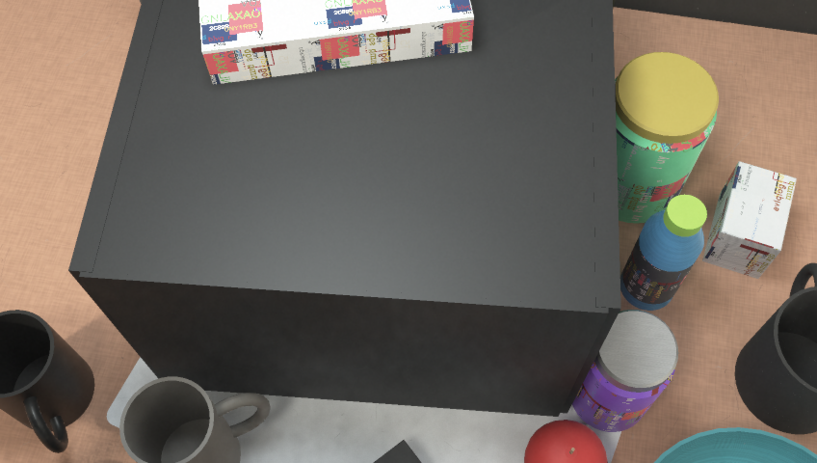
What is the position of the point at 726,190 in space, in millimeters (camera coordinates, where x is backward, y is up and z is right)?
(-822, 37, 287)

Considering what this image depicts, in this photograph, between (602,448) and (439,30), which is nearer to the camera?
(439,30)

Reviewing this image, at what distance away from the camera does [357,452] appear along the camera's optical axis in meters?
0.755

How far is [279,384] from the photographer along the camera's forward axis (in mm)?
747

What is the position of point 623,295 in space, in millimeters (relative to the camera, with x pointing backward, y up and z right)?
(-815, -57, 193)

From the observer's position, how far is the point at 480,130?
0.621 metres

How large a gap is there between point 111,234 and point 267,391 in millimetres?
234

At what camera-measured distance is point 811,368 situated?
778 mm

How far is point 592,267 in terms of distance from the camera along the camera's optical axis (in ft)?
1.880

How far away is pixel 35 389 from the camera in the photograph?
691mm

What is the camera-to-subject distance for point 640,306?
2.642 ft

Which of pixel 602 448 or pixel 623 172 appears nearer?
pixel 602 448

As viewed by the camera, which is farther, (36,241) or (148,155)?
(36,241)

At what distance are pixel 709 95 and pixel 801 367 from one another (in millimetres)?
249

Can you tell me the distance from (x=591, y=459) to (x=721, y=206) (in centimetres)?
27.6

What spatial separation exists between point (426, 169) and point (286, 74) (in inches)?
4.92

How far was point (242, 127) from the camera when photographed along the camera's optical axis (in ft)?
2.049
